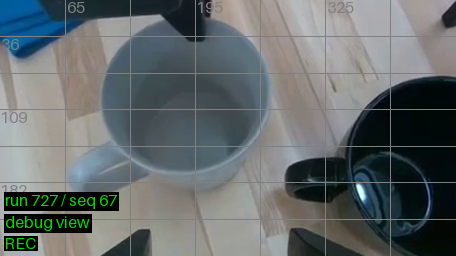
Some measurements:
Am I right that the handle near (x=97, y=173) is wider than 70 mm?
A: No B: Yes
A
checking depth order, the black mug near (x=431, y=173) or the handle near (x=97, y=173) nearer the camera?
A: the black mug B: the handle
B
